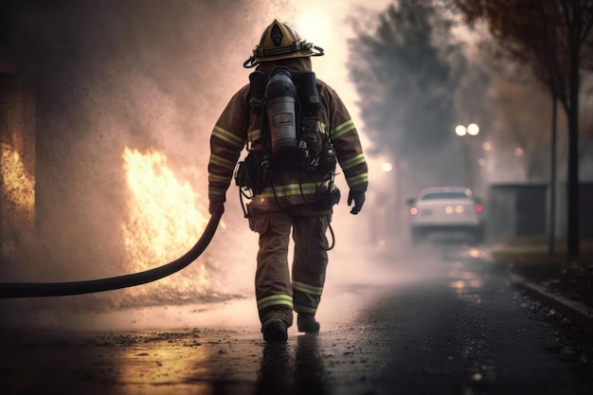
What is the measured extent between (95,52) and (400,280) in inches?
198

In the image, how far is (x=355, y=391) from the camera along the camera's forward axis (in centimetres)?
442

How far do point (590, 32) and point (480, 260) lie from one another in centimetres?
452

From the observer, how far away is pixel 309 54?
22.9 ft

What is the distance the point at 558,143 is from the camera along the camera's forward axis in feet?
153

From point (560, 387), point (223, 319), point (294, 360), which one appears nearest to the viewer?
point (560, 387)

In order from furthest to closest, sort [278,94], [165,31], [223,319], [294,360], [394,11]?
[394,11] → [165,31] → [223,319] → [278,94] → [294,360]

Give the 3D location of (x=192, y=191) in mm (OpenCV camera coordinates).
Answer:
(-1045, -57, 10352)

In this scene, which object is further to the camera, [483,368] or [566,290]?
[566,290]

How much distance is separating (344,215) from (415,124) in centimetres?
3245

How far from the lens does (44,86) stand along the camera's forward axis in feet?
35.5

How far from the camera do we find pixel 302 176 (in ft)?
22.6

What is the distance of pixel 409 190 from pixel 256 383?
60968 mm

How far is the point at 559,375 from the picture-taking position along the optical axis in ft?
15.8

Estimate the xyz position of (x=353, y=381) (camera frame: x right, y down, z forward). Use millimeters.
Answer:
(260, 835, 4668)

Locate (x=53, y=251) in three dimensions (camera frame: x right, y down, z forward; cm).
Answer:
(-228, 51, 963)

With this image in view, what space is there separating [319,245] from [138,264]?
118 inches

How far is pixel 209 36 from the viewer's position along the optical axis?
11.6m

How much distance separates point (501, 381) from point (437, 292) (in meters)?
6.57

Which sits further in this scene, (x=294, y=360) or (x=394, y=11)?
(x=394, y=11)

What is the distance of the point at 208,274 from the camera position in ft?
33.2

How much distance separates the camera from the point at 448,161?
67.2 metres

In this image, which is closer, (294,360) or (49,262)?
(294,360)
